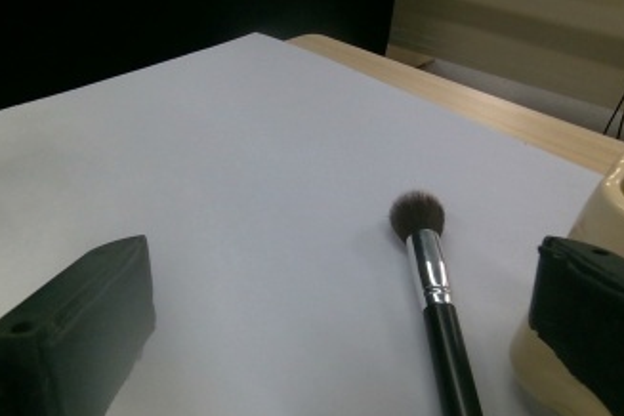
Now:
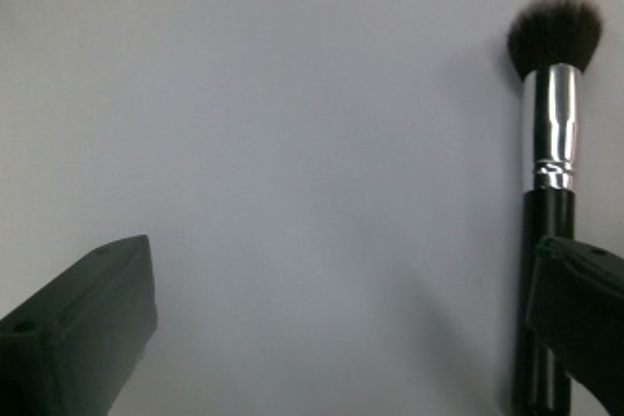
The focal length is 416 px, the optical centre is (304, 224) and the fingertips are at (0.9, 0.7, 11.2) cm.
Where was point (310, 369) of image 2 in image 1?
out of view
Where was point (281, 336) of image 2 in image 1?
out of view
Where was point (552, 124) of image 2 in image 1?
[429, 264]
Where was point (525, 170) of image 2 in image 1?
[419, 295]
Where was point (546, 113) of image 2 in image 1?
[424, 258]
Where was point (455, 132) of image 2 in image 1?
[367, 279]
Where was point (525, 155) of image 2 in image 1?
[417, 285]
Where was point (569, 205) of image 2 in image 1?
[453, 314]
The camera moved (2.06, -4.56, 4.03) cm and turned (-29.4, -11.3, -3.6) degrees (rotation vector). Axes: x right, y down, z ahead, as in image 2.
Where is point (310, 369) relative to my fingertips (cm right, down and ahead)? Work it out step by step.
Same point in image 1: out of view, so can't triangulate
Depth ≈ 15.4 cm
Right of the camera = (x − centre x) × depth ÷ focal length = (310 − 304) × 15.4 ÷ 416 = 0.2 cm
Down from the camera = (y − centre y) × depth ÷ focal length = (369 − 224) × 15.4 ÷ 416 = 5.4 cm
Offset = (right, down, depth) − fingertips = (0.2, 5.4, 15.4) − (0.9, 0.7, 11.2) = (-0.7, 4.7, 4.2) cm
Would the fingertips close on that exact spot? no
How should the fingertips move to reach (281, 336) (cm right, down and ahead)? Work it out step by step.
Same point in image 1: out of view, so can't triangulate
Depth ≈ 15.9 cm
Right of the camera = (x − centre x) × depth ÷ focal length = (281 − 304) × 15.9 ÷ 416 = -0.9 cm
Down from the camera = (y − centre y) × depth ÷ focal length = (336 − 224) × 15.9 ÷ 416 = 4.3 cm
Offset = (right, down, depth) − fingertips = (-0.9, 4.3, 15.9) − (0.9, 0.7, 11.2) = (-1.8, 3.6, 4.7) cm
Would the fingertips close on that exact spot? no
